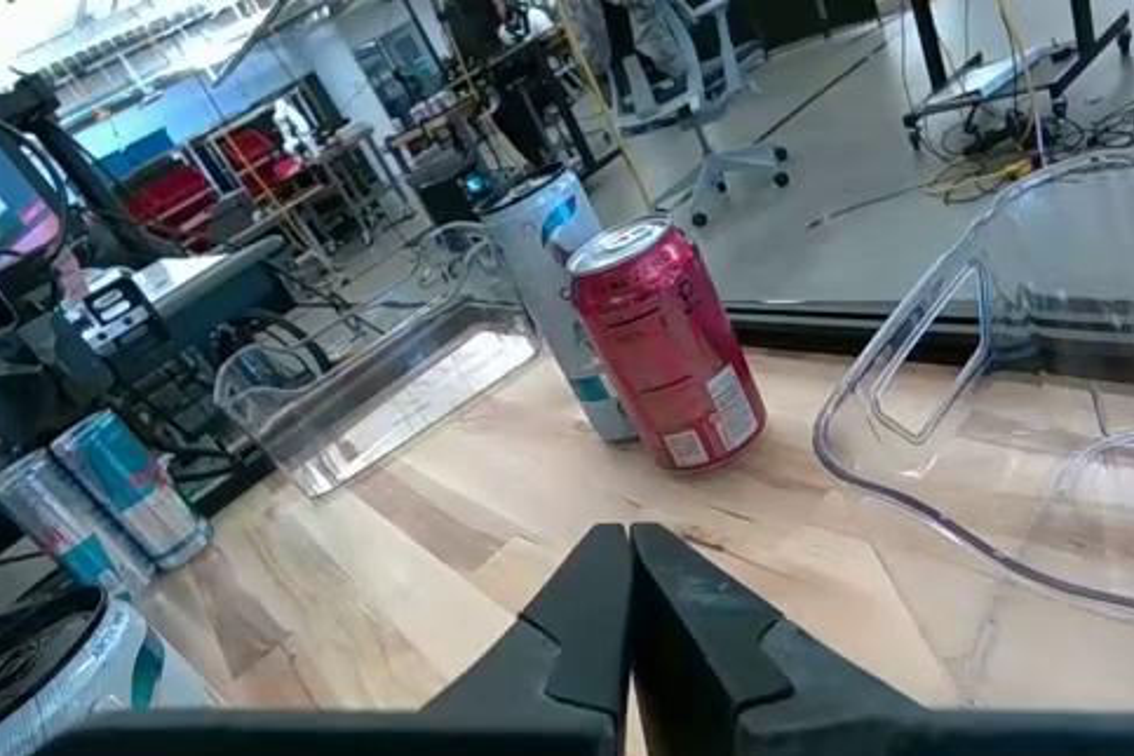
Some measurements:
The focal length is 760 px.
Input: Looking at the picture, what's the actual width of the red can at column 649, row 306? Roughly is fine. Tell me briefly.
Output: Roughly 6 centimetres.
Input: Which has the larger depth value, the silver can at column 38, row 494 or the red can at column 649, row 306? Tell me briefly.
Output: The silver can.
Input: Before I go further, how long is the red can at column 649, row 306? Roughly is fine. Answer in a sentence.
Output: I make the red can at column 649, row 306 about 13 centimetres.
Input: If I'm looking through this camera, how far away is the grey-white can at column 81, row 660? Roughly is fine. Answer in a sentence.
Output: It's roughly 18 centimetres from the lens.
